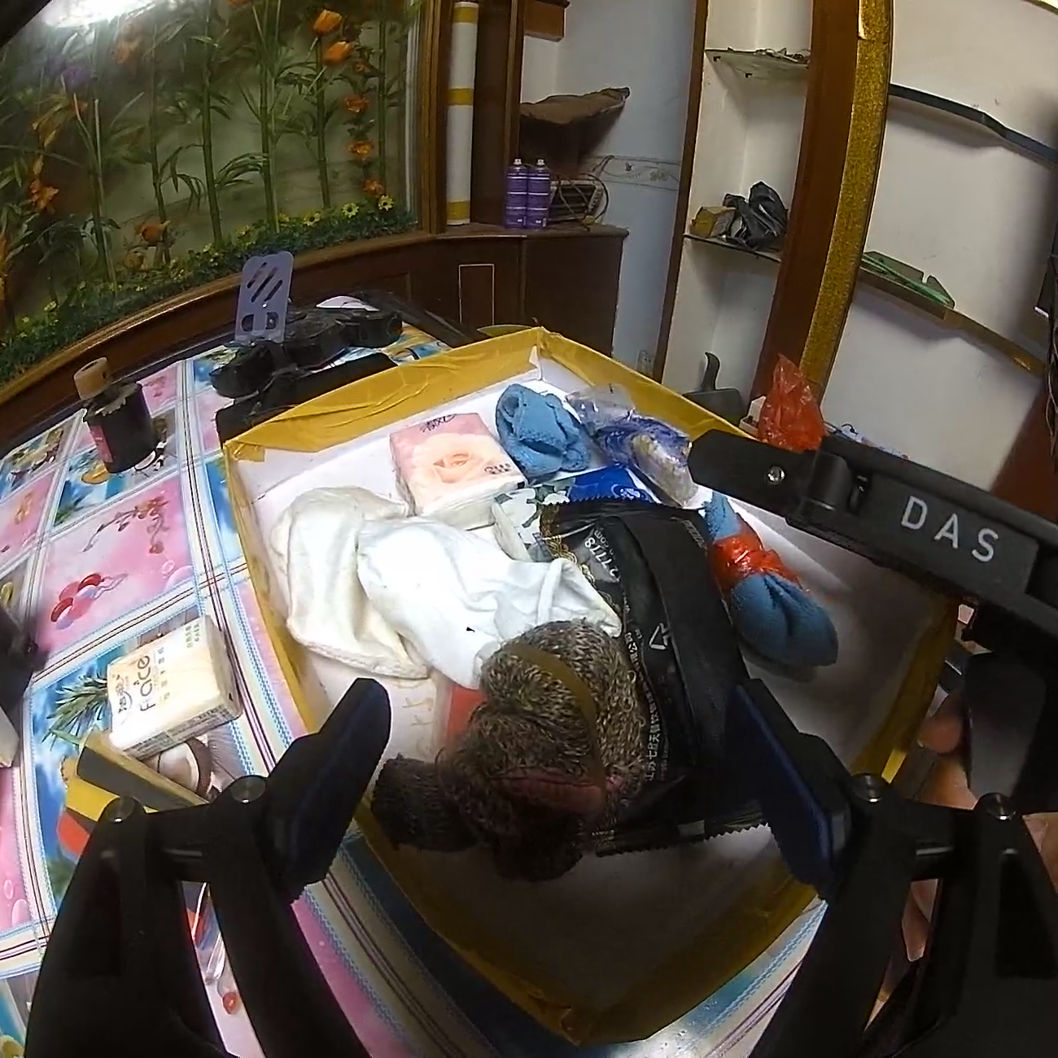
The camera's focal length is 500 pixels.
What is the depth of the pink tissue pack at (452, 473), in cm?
25.5
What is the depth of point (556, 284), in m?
1.38
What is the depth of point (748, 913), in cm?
11.7
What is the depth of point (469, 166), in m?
1.23
